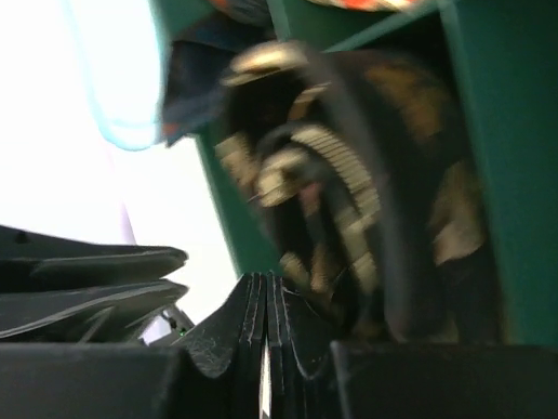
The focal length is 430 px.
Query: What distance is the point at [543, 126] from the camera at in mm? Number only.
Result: 106
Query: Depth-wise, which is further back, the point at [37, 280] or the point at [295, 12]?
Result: point at [37, 280]
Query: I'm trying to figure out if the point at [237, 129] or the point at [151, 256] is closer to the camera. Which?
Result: point at [237, 129]
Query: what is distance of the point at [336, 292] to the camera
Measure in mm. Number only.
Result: 107
